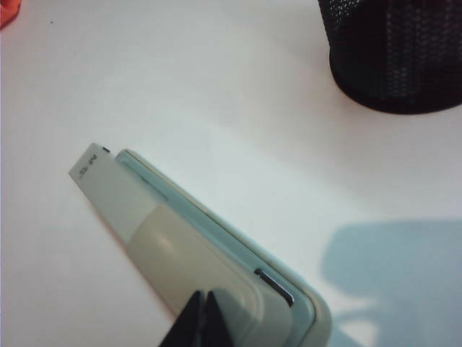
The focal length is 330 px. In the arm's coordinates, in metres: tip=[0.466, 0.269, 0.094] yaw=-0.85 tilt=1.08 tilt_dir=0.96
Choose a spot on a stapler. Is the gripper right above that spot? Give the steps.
Stapler: at (194, 254)
Spot straight below the gripper: (218, 303)
Offset right in the image: about -0.012 m
Offset up in the image: about 0.017 m
Image right, in the arm's axes = (cos(yaw), sin(yaw)) = (cos(-0.85), sin(-0.85)) = (0.660, -0.751)
Image up, in the arm's axes = (-sin(yaw), cos(yaw)) = (0.751, 0.660)
Move = offset right * image right + offset up * image up = -0.012 * (0.660, -0.751) + 0.017 * (0.751, 0.660) = (0.005, 0.020) m
Target = tip + move = (0.466, 0.269) + (0.005, 0.020) = (0.471, 0.289) m
Length of the move = sqrt(0.005^2 + 0.020^2) = 0.021 m
Lined up (within 0.02 m)? 0.021 >= 0.02, so no
